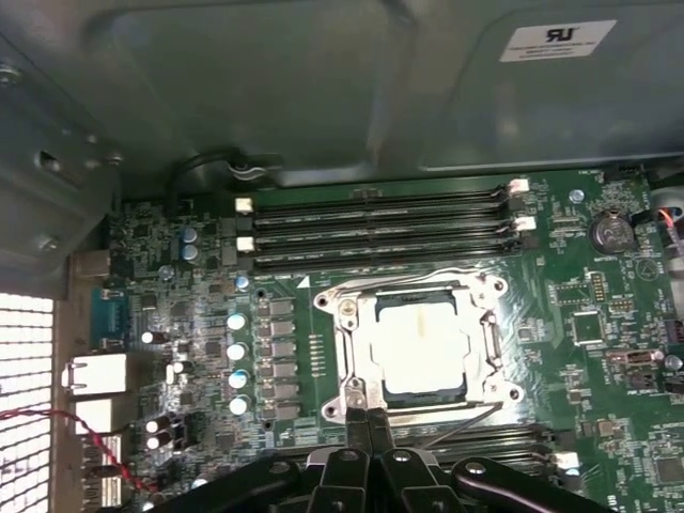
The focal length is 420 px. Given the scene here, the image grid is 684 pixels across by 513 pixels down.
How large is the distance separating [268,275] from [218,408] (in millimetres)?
72

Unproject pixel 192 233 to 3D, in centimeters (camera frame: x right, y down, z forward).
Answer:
(-7.8, -1.5, 22.0)

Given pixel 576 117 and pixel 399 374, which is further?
pixel 399 374

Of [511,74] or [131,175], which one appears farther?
[131,175]

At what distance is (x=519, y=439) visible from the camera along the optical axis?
209 mm

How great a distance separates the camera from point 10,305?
0.159 meters

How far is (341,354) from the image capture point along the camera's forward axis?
0.705 ft

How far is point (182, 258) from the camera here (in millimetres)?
225

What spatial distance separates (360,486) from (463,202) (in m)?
0.174

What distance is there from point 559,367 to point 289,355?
141 mm

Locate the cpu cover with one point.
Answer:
(347, 344)

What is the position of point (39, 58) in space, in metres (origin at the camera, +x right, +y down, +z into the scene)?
(-0.087, -0.058, 0.120)

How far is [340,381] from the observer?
214 millimetres

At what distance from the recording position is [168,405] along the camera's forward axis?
0.696ft

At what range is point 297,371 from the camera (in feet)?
0.708

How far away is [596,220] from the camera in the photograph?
0.756 ft

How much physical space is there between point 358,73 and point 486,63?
1.70 inches
